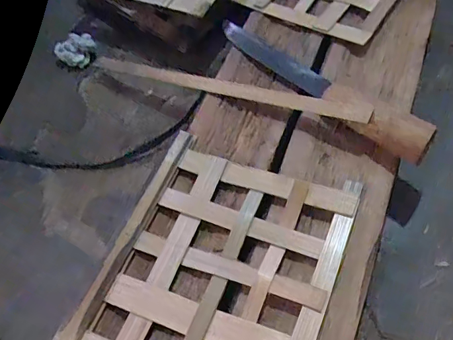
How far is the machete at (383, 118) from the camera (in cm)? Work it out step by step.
Opposite edges: (224, 33), (432, 140)
Real span: about 27.0 cm
Span in the image = sqrt((432 - 224)^2 + (140 - 33)^2) = 234 px
Focal length: about 440 px
Distance from the camera = focal length * real span / span in the image = 440 * 27.0 / 234 = 50.8 cm
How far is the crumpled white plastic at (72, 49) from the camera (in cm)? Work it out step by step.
Opposite edges: (53, 51), (95, 51)
Real span: about 6.2 cm
Span in the image = 95 - 53 = 42 px
Distance from the camera = focal length * real span / span in the image = 440 * 6.2 / 42 = 65.0 cm
